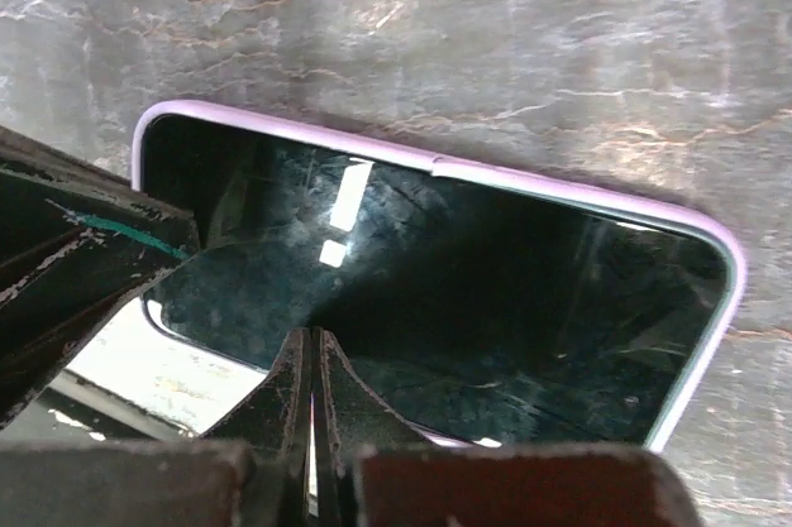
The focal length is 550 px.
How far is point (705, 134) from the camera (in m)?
0.115
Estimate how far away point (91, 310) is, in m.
0.131
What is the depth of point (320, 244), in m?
0.145
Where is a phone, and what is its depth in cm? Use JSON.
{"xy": [521, 296], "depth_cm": 13.0}
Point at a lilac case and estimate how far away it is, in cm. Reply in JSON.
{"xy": [619, 205], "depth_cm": 11.6}
